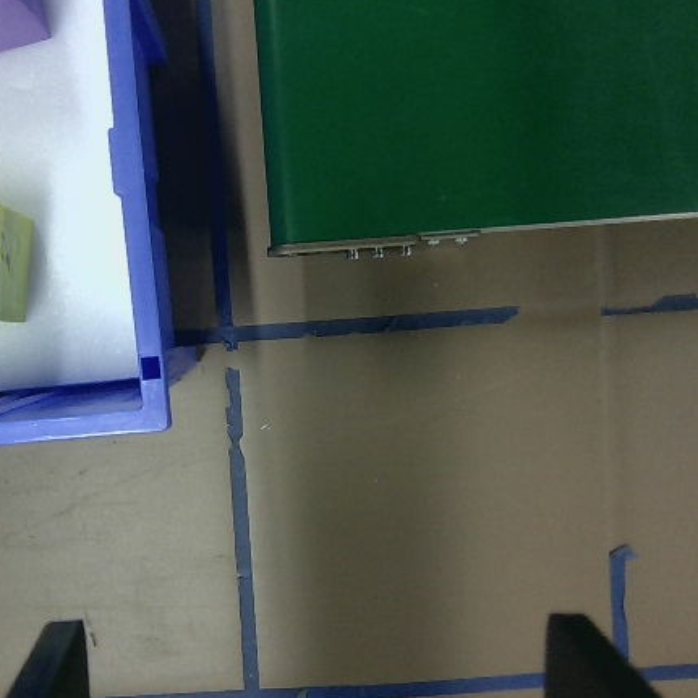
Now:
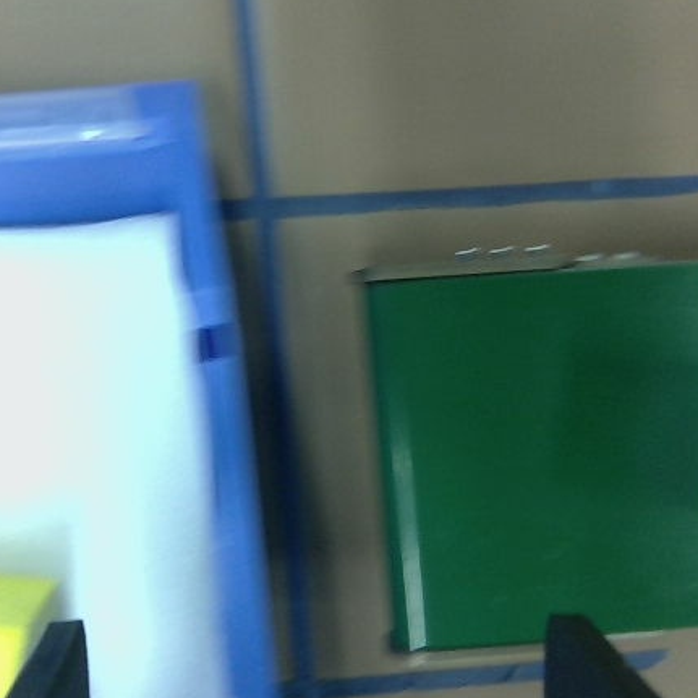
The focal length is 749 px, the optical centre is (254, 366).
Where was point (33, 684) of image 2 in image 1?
on the gripper
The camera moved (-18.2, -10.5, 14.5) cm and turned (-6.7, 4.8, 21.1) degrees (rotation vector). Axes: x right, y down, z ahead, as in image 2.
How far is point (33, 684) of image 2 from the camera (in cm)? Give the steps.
Same point in image 1: it moves with the camera, so can't triangulate
Depth ≈ 11.8 cm
